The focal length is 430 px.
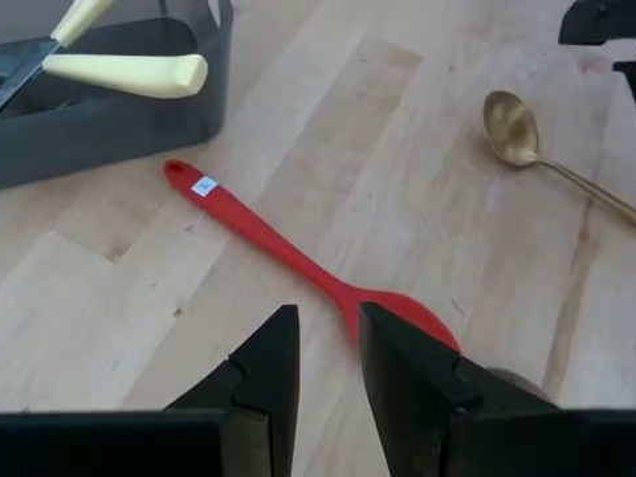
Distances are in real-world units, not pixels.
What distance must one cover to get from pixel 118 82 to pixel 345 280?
158mm

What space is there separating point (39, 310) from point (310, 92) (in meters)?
0.22

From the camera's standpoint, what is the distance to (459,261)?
0.26m

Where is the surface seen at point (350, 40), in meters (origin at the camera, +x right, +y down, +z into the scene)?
(0.024, -0.152, 0.333)

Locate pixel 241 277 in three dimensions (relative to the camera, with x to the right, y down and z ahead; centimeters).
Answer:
(-4.3, 2.2, 23.7)

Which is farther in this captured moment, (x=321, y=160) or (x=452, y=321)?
(x=321, y=160)

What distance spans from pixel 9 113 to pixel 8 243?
0.298ft

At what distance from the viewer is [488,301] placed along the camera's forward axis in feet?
0.82

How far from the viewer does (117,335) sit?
0.700 feet

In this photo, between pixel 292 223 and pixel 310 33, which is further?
pixel 310 33

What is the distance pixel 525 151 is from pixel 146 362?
0.27 meters

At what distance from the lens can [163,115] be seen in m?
0.23

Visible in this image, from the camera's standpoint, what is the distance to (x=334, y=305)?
237mm

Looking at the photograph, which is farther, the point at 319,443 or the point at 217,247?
the point at 217,247

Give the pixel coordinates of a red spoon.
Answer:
(296, 259)

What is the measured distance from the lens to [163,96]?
203 millimetres

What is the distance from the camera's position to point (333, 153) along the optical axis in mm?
283

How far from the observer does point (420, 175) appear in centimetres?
28.4
